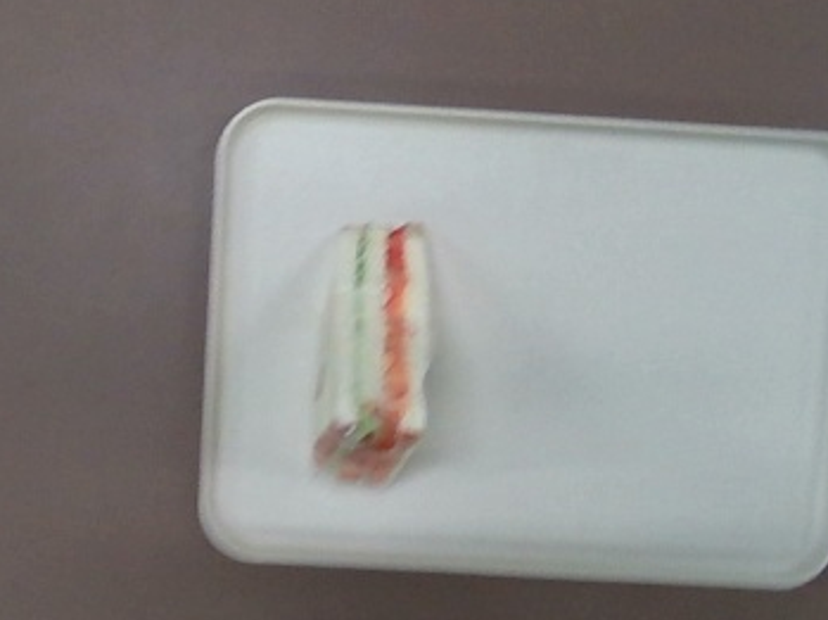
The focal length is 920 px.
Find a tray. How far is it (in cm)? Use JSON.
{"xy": [677, 352], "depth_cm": 53.7}
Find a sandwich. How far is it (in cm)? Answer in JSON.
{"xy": [373, 352], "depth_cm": 46.0}
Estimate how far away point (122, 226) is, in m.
0.532
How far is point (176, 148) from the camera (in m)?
0.528
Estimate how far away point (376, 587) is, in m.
0.549
